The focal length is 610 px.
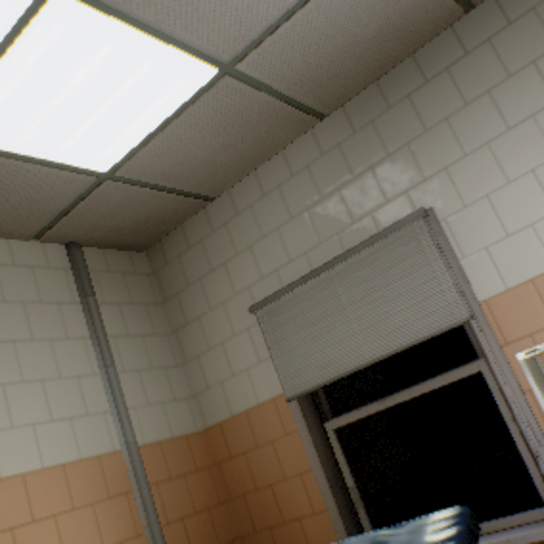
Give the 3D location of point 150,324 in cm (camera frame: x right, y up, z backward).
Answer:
(-89, -39, -444)

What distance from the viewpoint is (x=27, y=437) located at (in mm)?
3300

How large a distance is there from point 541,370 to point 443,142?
137cm

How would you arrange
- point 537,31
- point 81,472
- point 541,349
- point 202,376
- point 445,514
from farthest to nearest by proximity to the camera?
point 202,376 → point 81,472 → point 537,31 → point 445,514 → point 541,349

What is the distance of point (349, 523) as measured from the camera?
145 inches

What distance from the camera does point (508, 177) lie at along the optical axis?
10.6 ft

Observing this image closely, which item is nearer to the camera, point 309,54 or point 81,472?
point 309,54

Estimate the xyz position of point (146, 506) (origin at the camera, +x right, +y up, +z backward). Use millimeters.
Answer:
(-755, -1403, -3628)

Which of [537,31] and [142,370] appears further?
[142,370]

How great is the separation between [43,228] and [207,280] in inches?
46.3

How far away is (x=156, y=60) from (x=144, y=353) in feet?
7.05

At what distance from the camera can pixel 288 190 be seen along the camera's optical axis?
4.03 metres

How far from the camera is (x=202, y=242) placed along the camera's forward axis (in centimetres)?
444

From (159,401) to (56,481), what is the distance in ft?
3.24

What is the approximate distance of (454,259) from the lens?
11.0 ft

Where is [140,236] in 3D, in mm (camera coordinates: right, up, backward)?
(-970, 259, -4470)

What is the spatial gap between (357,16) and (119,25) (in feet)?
3.93

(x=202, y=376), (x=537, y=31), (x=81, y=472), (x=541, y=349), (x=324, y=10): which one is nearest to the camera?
(x=541, y=349)

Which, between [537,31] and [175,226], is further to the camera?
[175,226]

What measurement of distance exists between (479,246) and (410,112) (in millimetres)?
881

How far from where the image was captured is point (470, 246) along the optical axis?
3.33m

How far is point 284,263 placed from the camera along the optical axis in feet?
13.2

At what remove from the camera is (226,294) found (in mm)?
4283
